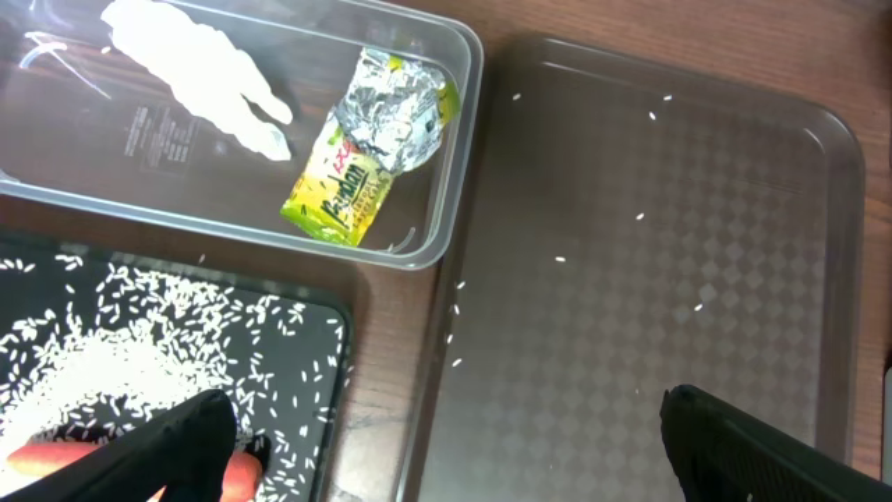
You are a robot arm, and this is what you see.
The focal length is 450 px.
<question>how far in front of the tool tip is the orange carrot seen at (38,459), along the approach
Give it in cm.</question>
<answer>10.7 cm</answer>
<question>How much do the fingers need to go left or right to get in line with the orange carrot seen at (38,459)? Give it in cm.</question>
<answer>23.5 cm left</answer>
